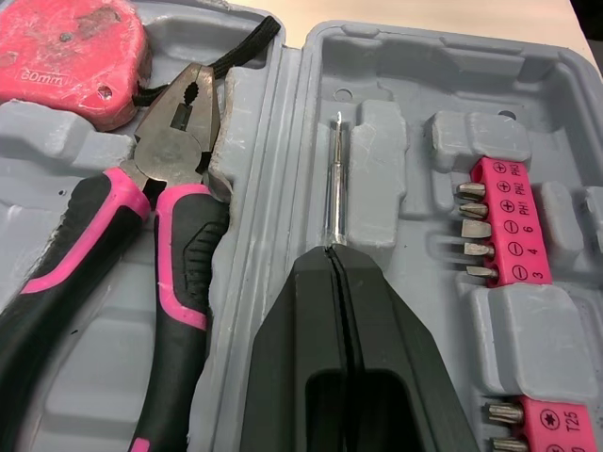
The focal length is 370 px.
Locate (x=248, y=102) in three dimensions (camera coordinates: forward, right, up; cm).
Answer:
(13.6, -1.9, 4.8)

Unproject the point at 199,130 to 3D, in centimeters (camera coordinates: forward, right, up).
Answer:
(12.9, -3.5, 3.5)

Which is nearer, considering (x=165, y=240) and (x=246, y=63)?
(x=165, y=240)

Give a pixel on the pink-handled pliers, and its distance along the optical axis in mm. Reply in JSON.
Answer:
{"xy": [174, 142], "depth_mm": 125}

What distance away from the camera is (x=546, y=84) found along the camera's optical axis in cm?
15.5

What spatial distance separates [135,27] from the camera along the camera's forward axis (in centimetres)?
14.2

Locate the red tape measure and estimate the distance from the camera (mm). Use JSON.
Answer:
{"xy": [66, 47], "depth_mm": 135}

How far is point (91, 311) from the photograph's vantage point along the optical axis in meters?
0.11

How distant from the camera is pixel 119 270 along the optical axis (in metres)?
0.11

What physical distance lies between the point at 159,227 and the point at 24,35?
3.88 inches

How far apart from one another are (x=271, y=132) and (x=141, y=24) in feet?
0.24

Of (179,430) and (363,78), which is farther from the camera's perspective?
(363,78)

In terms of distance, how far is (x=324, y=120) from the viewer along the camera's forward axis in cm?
13.9

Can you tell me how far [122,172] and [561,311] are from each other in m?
0.14

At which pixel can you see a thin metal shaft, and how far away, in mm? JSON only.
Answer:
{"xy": [334, 183], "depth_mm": 123}

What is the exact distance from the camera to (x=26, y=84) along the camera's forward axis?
128 millimetres

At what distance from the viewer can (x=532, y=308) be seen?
10.3 cm

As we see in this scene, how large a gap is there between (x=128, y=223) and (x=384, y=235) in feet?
0.26

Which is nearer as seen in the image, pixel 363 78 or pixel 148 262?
pixel 148 262

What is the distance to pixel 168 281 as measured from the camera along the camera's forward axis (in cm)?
10.2
